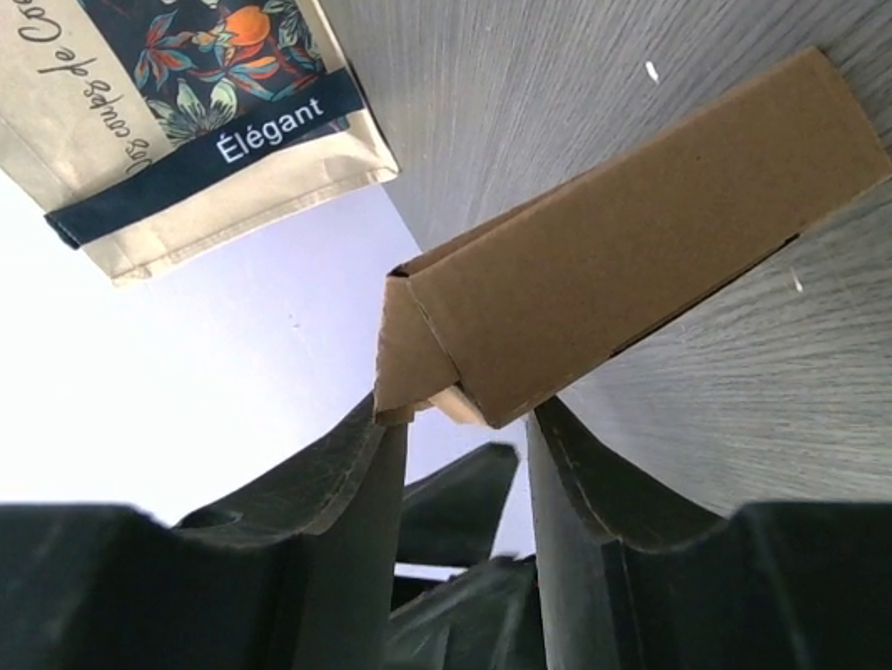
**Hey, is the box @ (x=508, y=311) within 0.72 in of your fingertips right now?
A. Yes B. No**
B.

